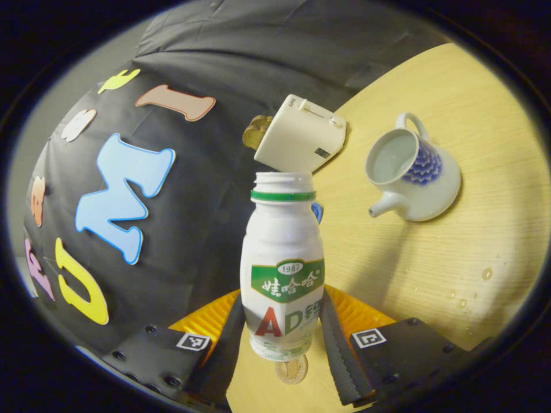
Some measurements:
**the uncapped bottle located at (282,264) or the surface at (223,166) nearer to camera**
The uncapped bottle located at (282,264), by the look of it.

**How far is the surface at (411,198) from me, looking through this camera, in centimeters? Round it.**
Around 15 cm.

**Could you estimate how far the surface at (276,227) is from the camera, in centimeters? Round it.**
Looks like 9 cm.

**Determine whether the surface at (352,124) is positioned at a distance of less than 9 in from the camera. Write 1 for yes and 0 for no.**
0

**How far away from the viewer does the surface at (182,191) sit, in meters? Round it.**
0.47 m or so.

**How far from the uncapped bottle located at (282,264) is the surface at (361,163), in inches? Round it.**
roughly 13 in

